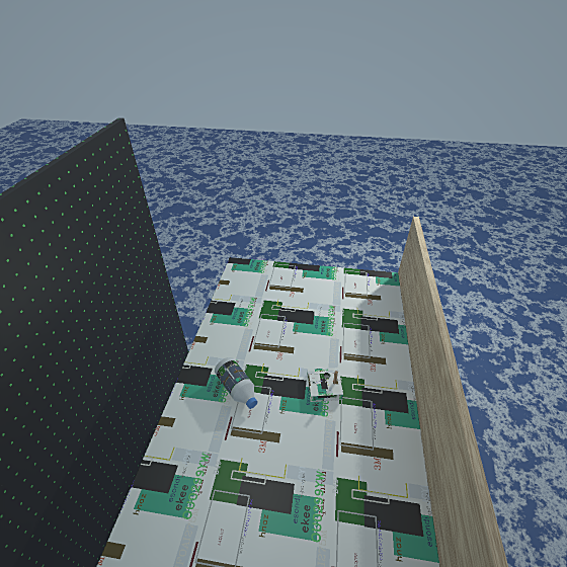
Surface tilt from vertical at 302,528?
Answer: 90°
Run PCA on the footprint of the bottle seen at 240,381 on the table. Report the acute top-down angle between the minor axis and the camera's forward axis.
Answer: 54°
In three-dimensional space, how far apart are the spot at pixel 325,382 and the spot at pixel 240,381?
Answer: 0.246 metres
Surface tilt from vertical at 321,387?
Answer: 90°
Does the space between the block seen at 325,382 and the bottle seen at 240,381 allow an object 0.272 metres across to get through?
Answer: no
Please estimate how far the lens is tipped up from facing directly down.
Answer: 49°
